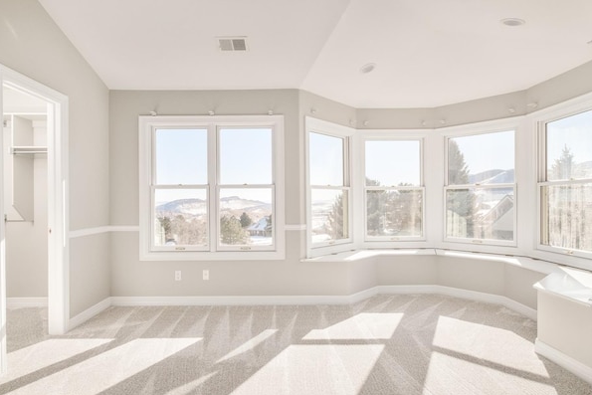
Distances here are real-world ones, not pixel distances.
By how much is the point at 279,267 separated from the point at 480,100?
3316mm

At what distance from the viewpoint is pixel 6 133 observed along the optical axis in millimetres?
3907

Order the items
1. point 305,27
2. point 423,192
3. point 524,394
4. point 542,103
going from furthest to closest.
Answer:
point 423,192 → point 542,103 → point 305,27 → point 524,394

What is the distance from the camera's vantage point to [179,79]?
3.83 m

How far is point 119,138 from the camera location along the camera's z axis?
4014 mm

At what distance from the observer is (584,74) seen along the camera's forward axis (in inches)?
130

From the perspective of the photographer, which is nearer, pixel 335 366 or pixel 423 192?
pixel 335 366

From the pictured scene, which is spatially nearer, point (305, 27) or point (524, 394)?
point (524, 394)

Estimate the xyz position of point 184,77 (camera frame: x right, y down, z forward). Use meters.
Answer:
(-1.26, -1.36, 3.79)

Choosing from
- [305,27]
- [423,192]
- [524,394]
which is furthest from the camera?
[423,192]

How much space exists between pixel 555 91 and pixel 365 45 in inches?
83.8

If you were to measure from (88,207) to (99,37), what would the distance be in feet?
5.67

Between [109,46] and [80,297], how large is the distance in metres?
2.57

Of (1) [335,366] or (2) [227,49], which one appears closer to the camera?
(1) [335,366]

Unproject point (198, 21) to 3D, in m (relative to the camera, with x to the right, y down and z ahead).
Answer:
(-0.87, -1.57, 3.00)

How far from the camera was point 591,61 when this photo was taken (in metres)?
3.21

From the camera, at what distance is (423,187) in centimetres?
477

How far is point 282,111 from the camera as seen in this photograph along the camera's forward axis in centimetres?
407

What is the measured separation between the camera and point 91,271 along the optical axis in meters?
3.64

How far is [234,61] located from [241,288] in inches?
101

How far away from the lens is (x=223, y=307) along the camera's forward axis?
12.8ft

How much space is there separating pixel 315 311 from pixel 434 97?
3.08 meters

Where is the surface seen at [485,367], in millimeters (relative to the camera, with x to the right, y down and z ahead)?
(1419, 1278, 2567)
